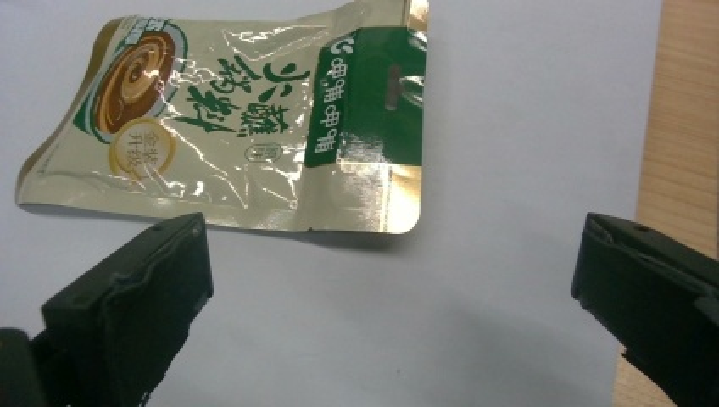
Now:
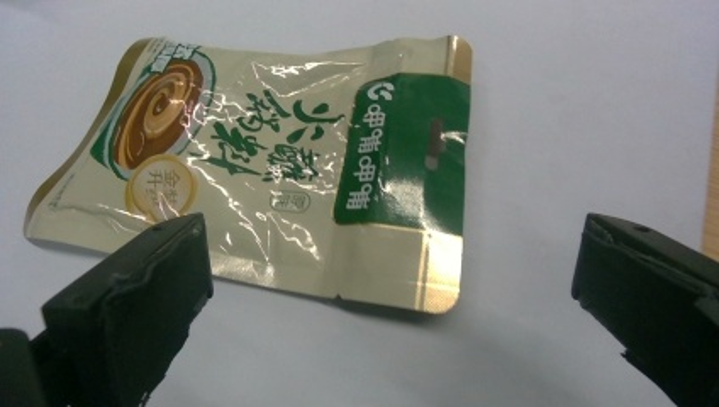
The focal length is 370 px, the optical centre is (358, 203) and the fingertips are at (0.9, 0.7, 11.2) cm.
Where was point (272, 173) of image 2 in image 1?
[246, 130]
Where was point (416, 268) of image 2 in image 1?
[379, 197]
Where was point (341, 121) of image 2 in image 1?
[307, 77]
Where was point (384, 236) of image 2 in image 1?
[349, 172]
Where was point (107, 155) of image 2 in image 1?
[89, 123]
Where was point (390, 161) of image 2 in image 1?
[353, 107]
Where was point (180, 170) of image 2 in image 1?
[159, 131]
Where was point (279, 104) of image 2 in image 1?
[249, 67]
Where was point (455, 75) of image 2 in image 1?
[412, 25]
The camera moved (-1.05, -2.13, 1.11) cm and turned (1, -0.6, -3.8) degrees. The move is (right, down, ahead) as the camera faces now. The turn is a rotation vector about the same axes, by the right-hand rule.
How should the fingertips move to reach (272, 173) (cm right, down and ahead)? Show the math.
In image 1: (246, 130)
Lens distortion: small
Corrected for the turn = (246, 130) rotated by (-1, 0.6, 3.8) degrees = (255, 130)
Disparity in y = 130 - 173 = -43 px
Pixels from centre = 130 - 203 = -73 px
Depth = (focal length * move down - pixels from centre * move ahead) / disparity = (370 * (-2.13) - (-73) * 1.11) / (-43) = (-788.1 - (-81.03)) / (-43) = -707.07 / (-43) = 16.4 cm
Right of the camera = (x - centre x) * depth / focal length = (272 - 358) * 16.4 / 370 = -3.8 cm
Down from the camera = (y - centre y) * depth / focal length = (173 - 203) * 16.4 / 370 = -1.3 cm
From the fingertips = (right, down, depth) - fingertips = (-3.8, -1.3, 16.4) - (0.9, 0.7, 11.2) = (-4.7, -2.0, 5.2) cm
Between the fingers? no
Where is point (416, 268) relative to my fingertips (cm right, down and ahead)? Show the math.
In image 1: (379, 197)
Lens distortion: small
Corrected for the turn = (379, 197) rotated by (-1, 0.6, 3.8) degrees = (383, 205)
Disparity in y = 205 - 268 = -63 px
Pixels from centre = 205 - 203 = 2 px
Depth = (focal length * move down - pixels from centre * move ahead) / disparity = (370 * (-2.13) - 2 * 1.11) / (-63) = (-788.1 - 2.22) / (-63) = -790.32 / (-63) = 12.5 cm
Right of the camera = (x - centre x) * depth / focal length = (416 - 358) * 12.5 / 370 = 2.0 cm
Down from the camera = (y - centre y) * depth / focal length = (268 - 203) * 12.5 / 370 = 2.2 cm
From the fingertips = (right, down, depth) - fingertips = (2.0, 2.2, 12.5) - (0.9, 0.7, 11.2) = (1.1, 1.5, 1.3) cm
Between the fingers? no
